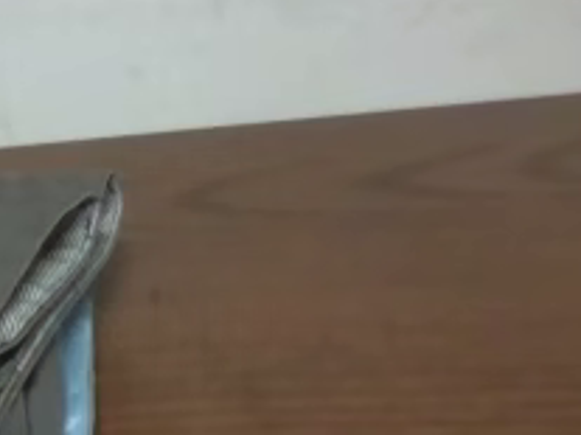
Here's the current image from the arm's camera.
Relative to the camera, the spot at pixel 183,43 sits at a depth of 59.9 cm.
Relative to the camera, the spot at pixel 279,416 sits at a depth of 37.2 cm.
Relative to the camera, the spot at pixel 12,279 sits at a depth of 32.6 cm.
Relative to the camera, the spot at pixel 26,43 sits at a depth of 57.6 cm.
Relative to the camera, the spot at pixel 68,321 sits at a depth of 39.1 cm.
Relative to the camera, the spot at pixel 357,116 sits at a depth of 64.3 cm.
